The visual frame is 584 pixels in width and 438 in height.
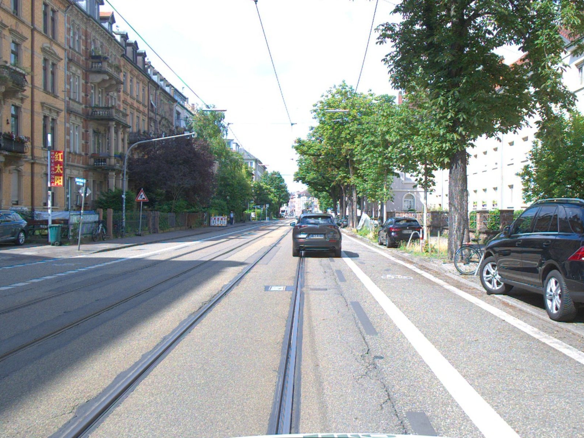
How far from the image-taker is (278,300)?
10229mm

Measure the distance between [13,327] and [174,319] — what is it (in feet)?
6.77

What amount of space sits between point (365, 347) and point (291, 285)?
555 cm

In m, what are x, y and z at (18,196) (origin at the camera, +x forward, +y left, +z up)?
(36.44, 16.53, 1.30)

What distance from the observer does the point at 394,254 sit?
892 inches

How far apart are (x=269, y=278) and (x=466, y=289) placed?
178 inches

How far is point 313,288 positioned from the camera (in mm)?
12138

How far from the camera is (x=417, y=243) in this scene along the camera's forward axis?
2366 cm

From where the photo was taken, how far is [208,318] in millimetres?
8534

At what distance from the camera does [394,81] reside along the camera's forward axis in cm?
1995

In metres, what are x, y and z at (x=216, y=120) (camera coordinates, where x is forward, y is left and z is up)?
(73.42, 9.25, 11.61)

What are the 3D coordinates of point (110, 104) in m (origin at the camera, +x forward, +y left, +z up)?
(52.99, 16.04, 9.66)

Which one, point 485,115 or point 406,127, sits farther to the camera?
point 406,127

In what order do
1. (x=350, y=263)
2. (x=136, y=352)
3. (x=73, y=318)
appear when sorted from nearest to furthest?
(x=136, y=352) → (x=73, y=318) → (x=350, y=263)

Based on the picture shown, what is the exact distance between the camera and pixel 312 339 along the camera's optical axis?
720cm

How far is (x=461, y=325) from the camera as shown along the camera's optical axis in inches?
322

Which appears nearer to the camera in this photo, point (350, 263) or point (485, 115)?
point (485, 115)

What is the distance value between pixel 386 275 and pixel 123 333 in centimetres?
842

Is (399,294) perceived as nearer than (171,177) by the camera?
Yes

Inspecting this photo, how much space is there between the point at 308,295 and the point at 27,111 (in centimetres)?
3188

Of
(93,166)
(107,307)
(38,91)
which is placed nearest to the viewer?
(107,307)

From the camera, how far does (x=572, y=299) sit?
8343mm

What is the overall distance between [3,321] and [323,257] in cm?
1278
